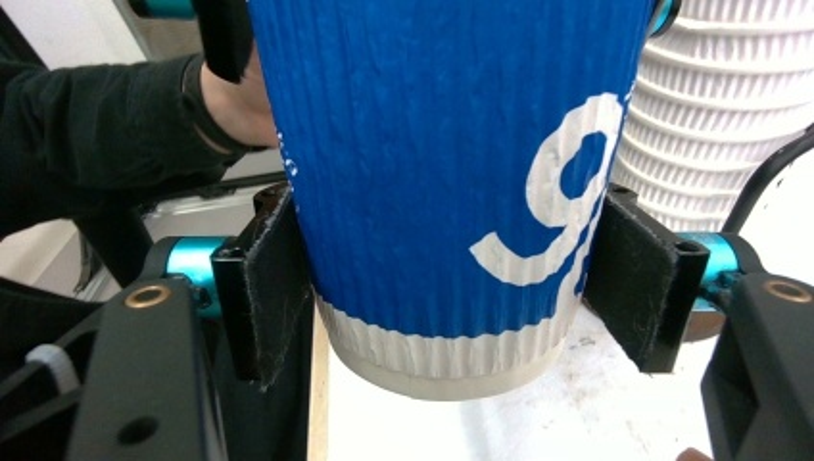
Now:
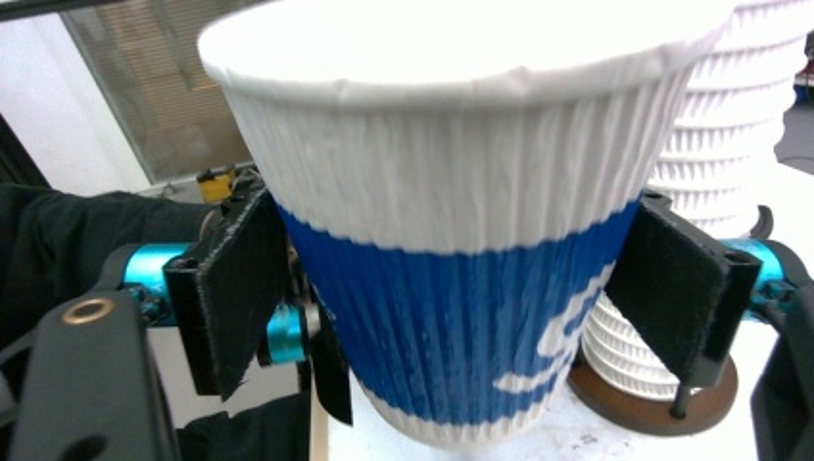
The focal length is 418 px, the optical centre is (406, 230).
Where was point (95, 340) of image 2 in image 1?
on the gripper
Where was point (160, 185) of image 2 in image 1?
hidden
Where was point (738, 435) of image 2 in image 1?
hidden
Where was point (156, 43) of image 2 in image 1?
out of view
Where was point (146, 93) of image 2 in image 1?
out of view
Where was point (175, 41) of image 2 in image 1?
out of view
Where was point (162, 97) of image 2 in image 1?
out of view
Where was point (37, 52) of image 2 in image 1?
out of view
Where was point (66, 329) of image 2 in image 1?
on the gripper
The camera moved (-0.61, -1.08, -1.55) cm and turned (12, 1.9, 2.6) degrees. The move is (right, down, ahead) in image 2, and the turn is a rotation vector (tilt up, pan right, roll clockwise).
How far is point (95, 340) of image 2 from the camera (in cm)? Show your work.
Match in image 1: it moves with the camera, so can't triangulate
Depth by eye ≈ 6.0 cm
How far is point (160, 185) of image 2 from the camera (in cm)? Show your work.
Match in image 1: hidden, so can't triangulate
Depth by eye ≈ 252.7 cm
